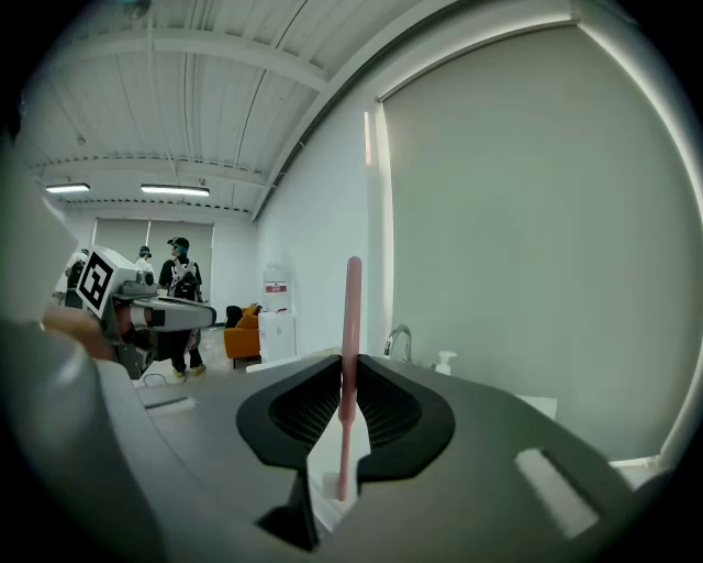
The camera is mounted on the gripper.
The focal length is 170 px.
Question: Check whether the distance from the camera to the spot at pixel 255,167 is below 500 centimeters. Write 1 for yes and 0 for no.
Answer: 1

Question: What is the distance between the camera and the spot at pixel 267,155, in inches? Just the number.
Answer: 75.4

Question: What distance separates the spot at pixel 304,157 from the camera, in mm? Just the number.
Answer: 1543

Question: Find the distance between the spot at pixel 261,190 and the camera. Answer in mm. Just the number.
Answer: 2865

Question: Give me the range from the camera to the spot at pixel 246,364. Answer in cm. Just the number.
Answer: 192.5

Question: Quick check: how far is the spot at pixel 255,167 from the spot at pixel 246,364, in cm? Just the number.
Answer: 295.0

